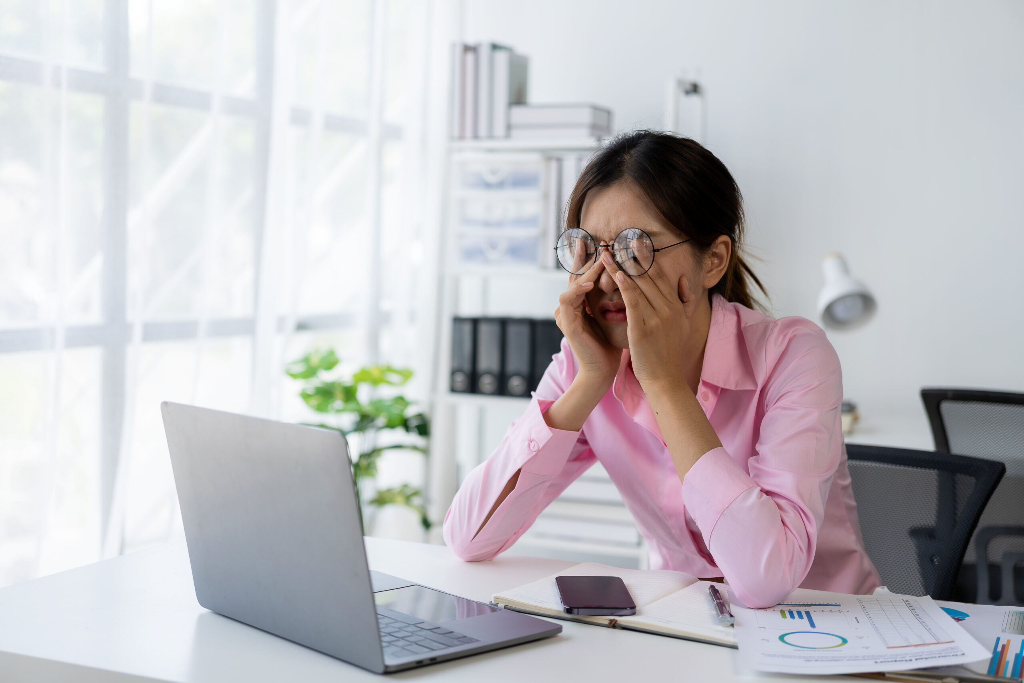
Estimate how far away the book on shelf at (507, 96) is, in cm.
272.3
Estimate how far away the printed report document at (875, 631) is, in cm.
89.5
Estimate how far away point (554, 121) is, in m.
2.672
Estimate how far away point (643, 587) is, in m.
1.010
